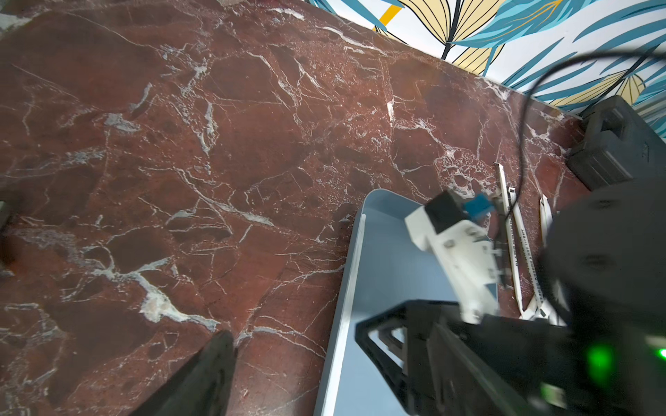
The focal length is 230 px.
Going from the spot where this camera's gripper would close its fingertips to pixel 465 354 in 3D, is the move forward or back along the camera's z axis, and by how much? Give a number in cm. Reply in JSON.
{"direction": "back", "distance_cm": 2.0}

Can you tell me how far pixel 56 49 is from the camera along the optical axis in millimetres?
247

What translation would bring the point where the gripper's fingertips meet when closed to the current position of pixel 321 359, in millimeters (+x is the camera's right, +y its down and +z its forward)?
(-11, 90, 134)

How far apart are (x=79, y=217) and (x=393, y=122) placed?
1.248ft

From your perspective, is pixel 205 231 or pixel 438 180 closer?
pixel 205 231

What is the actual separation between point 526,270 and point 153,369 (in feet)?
1.541

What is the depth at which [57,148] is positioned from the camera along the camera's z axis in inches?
8.64

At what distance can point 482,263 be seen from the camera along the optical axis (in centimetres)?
17.0

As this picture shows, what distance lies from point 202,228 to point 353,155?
0.661 feet

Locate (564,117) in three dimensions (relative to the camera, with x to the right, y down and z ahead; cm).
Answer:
(54.2, -19.5, 54.5)

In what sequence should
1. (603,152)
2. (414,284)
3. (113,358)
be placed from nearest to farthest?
(113,358), (414,284), (603,152)

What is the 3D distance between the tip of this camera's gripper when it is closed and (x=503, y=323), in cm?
12.2

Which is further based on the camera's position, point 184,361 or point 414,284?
point 414,284

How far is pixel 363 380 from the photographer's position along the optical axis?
0.760 ft

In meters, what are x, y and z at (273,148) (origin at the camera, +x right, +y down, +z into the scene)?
(-0.072, -0.067, 0.287)

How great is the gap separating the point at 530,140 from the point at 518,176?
4.34 inches

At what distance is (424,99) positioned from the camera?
406 millimetres

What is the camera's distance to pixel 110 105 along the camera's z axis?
0.246 metres

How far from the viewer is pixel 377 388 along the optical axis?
0.234m

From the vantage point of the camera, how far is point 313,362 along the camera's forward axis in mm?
226

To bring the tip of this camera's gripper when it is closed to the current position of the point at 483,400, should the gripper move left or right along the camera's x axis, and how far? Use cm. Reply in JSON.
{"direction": "right", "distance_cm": 4.0}

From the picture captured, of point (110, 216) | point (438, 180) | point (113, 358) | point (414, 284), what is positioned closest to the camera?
point (113, 358)

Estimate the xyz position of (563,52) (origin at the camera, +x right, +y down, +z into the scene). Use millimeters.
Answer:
(469, -294, 474)

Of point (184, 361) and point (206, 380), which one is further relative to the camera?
point (184, 361)

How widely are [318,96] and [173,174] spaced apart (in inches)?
8.16

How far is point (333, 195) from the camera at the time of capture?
29.1 cm

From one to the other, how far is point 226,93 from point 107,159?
140 mm
